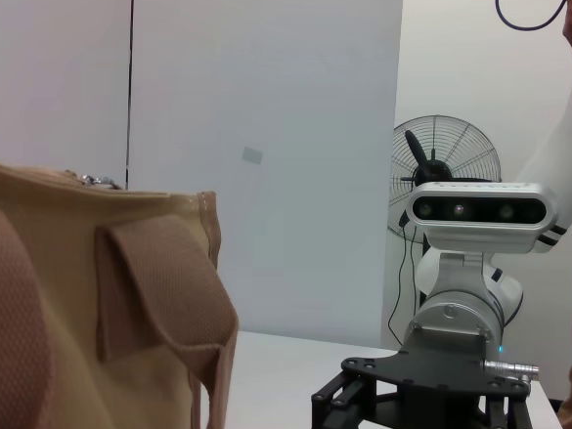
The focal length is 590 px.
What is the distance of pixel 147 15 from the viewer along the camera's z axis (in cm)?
89.7

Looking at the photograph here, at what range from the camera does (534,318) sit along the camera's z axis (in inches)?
90.97

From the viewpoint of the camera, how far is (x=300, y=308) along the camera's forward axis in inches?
34.54

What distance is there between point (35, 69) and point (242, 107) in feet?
0.924

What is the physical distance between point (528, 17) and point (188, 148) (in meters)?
1.788

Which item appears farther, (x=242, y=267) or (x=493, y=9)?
(x=493, y=9)

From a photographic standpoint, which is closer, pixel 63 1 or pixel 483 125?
pixel 63 1

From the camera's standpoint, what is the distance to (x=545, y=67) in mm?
2241

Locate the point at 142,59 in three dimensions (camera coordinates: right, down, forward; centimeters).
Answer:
(-21.6, -23.4, 90.1)

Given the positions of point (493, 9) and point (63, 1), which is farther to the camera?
point (493, 9)

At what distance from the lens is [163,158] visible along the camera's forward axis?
90.3 cm

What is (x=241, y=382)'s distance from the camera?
67.0 cm

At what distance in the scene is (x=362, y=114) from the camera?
2.759 ft

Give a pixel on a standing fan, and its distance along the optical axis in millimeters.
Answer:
(447, 172), 2345 millimeters

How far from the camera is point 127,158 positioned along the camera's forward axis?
92.2cm

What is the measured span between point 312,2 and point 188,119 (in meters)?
0.245

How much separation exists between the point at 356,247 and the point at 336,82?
23.6 cm

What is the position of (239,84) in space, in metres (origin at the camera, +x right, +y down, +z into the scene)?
(-0.069, -0.190, 0.873)
